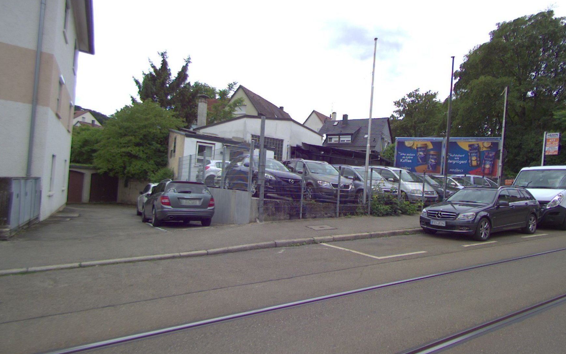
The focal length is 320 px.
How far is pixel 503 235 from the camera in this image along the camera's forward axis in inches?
360

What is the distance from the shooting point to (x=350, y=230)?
8.89 metres

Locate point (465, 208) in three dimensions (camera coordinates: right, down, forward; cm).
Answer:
(496, 83, 864)

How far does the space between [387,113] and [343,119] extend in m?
10.8

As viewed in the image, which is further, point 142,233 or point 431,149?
point 431,149

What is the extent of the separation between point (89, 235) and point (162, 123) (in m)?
18.4

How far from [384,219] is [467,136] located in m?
20.9

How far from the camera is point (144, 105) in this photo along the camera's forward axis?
74.5 ft

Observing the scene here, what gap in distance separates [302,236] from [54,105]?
444 inches

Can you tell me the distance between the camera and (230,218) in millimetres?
10576

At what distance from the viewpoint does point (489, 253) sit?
6630 millimetres

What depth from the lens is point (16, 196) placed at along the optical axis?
25.3 feet

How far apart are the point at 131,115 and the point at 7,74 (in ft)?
45.1

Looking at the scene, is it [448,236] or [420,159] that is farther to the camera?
[420,159]

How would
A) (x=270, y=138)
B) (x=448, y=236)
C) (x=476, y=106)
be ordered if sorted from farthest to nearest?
(x=476, y=106)
(x=270, y=138)
(x=448, y=236)

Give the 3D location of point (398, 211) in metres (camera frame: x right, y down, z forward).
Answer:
(4.53, 1.31, 12.51)

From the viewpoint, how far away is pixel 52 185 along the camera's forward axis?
1333 cm

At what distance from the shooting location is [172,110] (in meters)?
25.4

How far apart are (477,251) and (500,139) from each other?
22.8m

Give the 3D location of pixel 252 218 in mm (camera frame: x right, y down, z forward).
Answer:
(-912, 1201, 9711)

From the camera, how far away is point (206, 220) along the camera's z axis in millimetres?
10471

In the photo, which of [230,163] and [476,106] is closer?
[230,163]

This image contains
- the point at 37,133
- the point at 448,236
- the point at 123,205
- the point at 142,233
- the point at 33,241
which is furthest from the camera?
the point at 123,205
